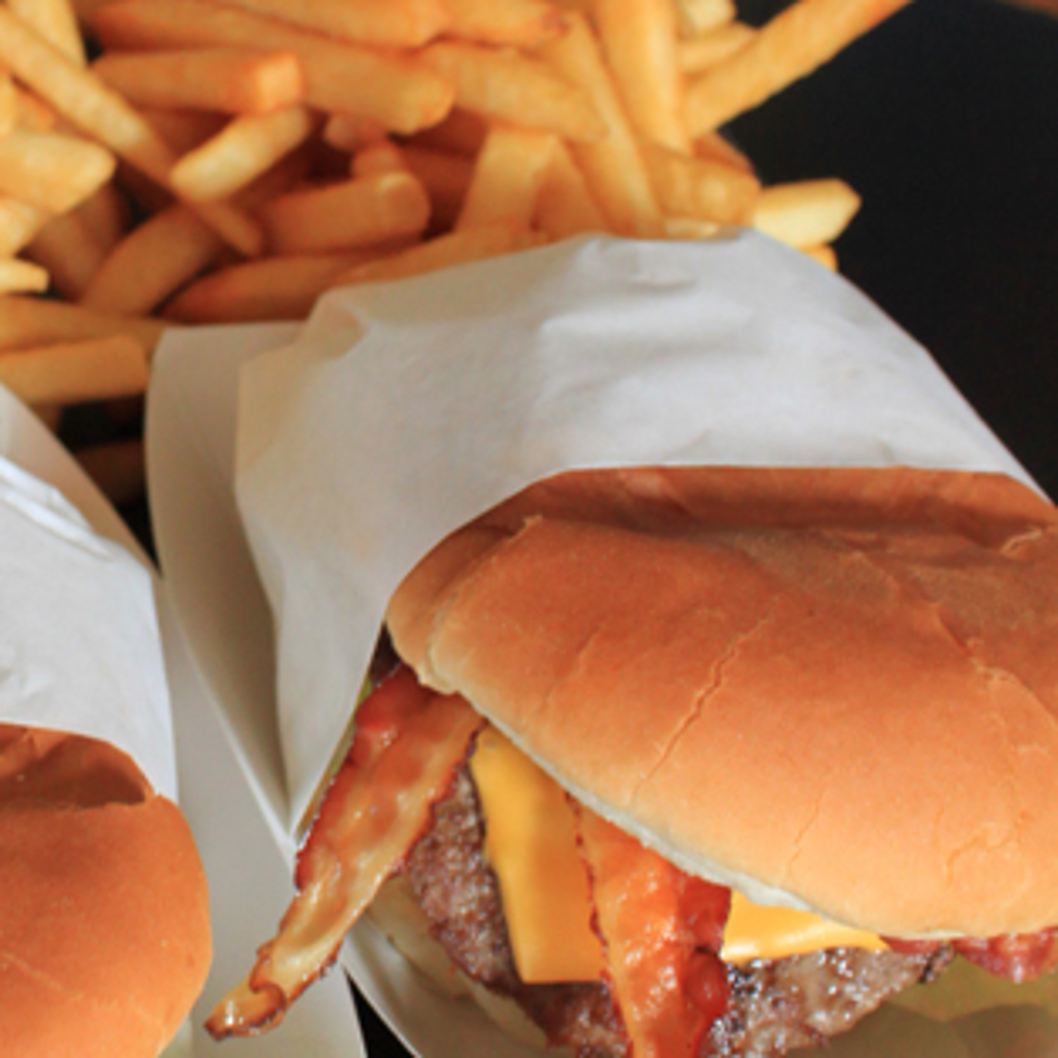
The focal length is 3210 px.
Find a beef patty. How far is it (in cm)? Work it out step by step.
Position in the image: (594, 1015)
Endpoints: (392, 881), (864, 1015)
Size in the image = sqrt((864 - 392)^2 + (1015 - 881)^2) = 491 px
Physical size: about 6.4 cm
Distance = focal length * physical size / size in the image = 3210 * 6.4 / 491 = 41.8 cm
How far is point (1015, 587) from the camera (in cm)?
40.8
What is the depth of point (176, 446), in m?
0.482
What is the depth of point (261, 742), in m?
0.446
